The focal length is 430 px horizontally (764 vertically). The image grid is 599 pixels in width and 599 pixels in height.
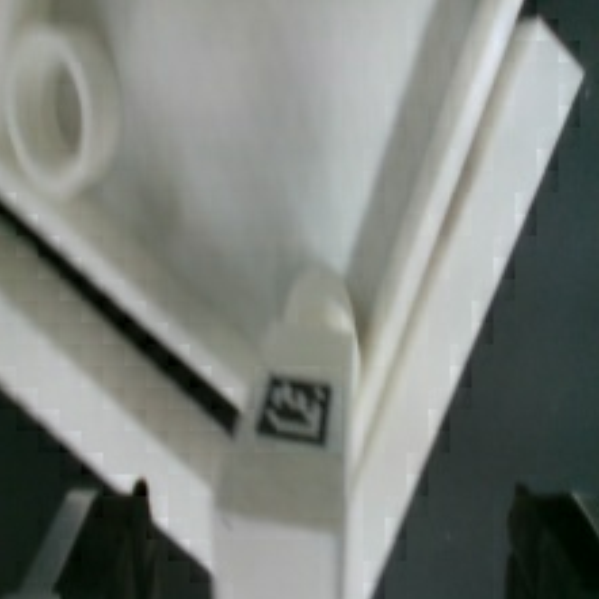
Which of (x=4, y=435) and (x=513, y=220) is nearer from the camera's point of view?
(x=513, y=220)

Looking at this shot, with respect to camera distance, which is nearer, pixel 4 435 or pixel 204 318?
pixel 204 318

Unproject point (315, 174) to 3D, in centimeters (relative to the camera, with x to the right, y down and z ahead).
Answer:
(0.7, -3.0, 18.1)

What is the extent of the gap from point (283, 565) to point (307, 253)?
0.101 metres

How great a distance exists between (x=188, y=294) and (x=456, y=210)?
0.111 metres

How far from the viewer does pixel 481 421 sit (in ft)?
0.668

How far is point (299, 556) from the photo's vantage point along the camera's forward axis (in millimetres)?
96

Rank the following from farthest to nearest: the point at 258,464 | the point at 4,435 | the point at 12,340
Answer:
the point at 4,435
the point at 12,340
the point at 258,464

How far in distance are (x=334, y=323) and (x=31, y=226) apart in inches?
5.38

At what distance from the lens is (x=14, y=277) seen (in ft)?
0.582

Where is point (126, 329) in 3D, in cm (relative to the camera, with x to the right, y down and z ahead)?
(-7.9, 0.8, 19.7)

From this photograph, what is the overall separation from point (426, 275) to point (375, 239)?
0.028 m

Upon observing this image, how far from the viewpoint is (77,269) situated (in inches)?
7.63

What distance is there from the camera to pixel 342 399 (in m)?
0.125

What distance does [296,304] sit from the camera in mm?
172

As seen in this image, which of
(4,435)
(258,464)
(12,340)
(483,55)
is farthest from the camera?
(4,435)

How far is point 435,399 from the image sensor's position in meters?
0.169

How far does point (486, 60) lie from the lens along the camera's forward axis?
147 mm

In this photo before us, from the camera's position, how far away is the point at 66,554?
2.80 inches

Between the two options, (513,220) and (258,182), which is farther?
(258,182)

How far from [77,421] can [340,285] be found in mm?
113

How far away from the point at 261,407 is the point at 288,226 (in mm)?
73

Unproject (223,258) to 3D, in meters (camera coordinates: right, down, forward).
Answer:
(-0.033, -0.010, 0.188)
